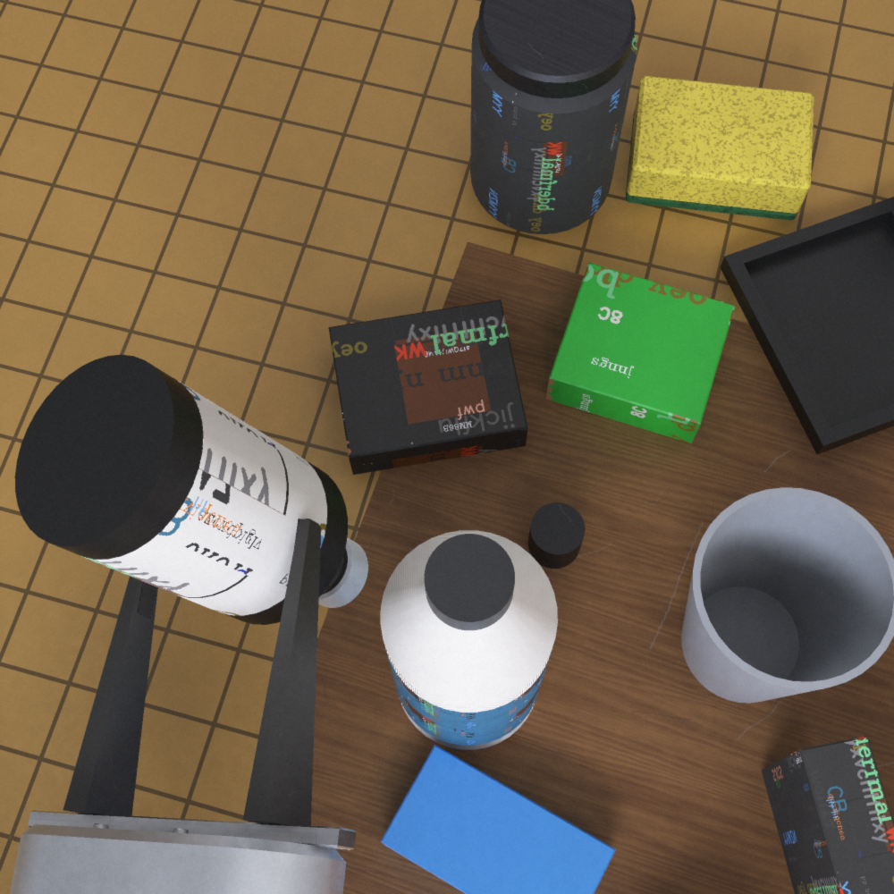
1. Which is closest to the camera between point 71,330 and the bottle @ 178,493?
The bottle @ 178,493
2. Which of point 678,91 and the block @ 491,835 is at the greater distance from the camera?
Point 678,91
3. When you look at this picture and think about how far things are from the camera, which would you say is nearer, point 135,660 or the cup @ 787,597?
Point 135,660
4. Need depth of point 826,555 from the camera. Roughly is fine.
About 538 mm
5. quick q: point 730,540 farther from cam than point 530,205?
Nope
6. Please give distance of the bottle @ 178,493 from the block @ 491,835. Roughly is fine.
About 224 mm
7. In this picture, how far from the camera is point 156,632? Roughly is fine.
About 597 mm
